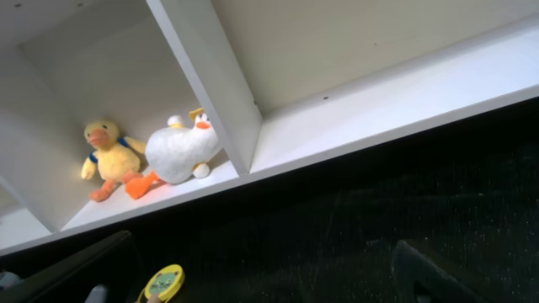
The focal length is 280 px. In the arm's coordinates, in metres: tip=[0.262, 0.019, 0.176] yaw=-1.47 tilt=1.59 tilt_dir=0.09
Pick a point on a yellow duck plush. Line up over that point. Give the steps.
Yellow duck plush: at (116, 162)
Where the gripper would land: below the image
Error right in the image ~ -0.295 m
Error up in the image ~ 0.319 m
Image right, in the arm's axes = (cos(yaw), sin(yaw)) = (cos(-1.47), sin(-1.47)) = (0.101, -0.995)
Image up, in the arm's axes = (-sin(yaw), cos(yaw)) = (0.995, 0.101)
Move = error right * image right + error up * image up = -0.295 * (0.101, -0.995) + 0.319 * (0.995, 0.101) = (0.288, 0.326) m
New position = tip + move = (0.262, 0.019) + (0.288, 0.326) = (0.550, 0.345) m
Length of the move = sqrt(0.288**2 + 0.326**2) = 0.435 m
Lined up already (within 0.02 m)? 0.435 >= 0.02, so no
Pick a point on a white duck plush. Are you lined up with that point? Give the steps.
White duck plush: at (182, 147)
Where the gripper would land: below the image
Error right in the image ~ -0.138 m
Error up in the image ~ 0.240 m
Image right, in the arm's axes = (cos(yaw), sin(yaw)) = (cos(-1.47), sin(-1.47)) = (0.101, -0.995)
Image up, in the arm's axes = (-sin(yaw), cos(yaw)) = (0.995, 0.101)
Move = error right * image right + error up * image up = -0.138 * (0.101, -0.995) + 0.240 * (0.995, 0.101) = (0.225, 0.162) m
New position = tip + move = (0.262, 0.019) + (0.225, 0.162) = (0.487, 0.181) m
Length of the move = sqrt(0.225**2 + 0.162**2) = 0.277 m
Lined up (within 0.02 m)? 0.277 >= 0.02, so no
